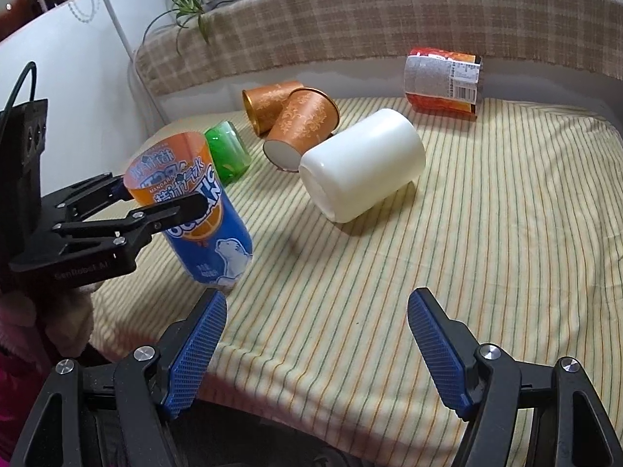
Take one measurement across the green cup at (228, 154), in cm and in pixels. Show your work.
Real size: about 7.1 cm
Endpoints: (213, 125), (240, 177)
Apparent size = sqrt((240 - 213)^2 + (177 - 125)^2) = 59 px
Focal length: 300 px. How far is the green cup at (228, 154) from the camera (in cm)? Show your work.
Depth = focal length * real size / apparent size = 300 * 7.1 / 59 = 36.1 cm
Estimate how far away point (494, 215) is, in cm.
22.9
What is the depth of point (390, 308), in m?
0.202
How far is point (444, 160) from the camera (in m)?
0.293
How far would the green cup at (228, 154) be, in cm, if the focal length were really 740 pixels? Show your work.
Depth = focal length * real size / apparent size = 740 * 7.1 / 59 = 89.1 cm
